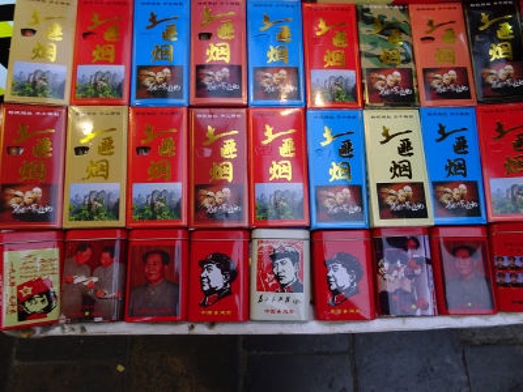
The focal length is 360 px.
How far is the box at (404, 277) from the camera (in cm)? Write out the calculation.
Edges: (400, 227), (407, 316)
Actual size ≈ 9.9 cm
Size in the image = sqrt((407 - 400)^2 + (316 - 227)^2) = 89 px
Depth = focal length * actual size / size in the image = 360 * 9.9 / 89 = 40.0 cm
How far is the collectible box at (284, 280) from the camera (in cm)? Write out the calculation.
Edges: (280, 228), (280, 320)
Actual size ≈ 10.1 cm
Size in the image = 320 - 228 = 92 px
Depth = focal length * actual size / size in the image = 360 * 10.1 / 92 = 39.5 cm
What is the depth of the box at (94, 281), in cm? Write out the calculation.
Edges: (96, 229), (91, 321)
Actual size ≈ 9.8 cm
Size in the image = sqrt((96 - 91)^2 + (321 - 229)^2) = 92 px
Depth = focal length * actual size / size in the image = 360 * 9.8 / 92 = 38.3 cm
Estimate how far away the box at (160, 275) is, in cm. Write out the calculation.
Edges: (156, 228), (156, 322)
Actual size ≈ 10.0 cm
Size in the image = 322 - 228 = 94 px
Depth = focal length * actual size / size in the image = 360 * 10.0 / 94 = 38.3 cm
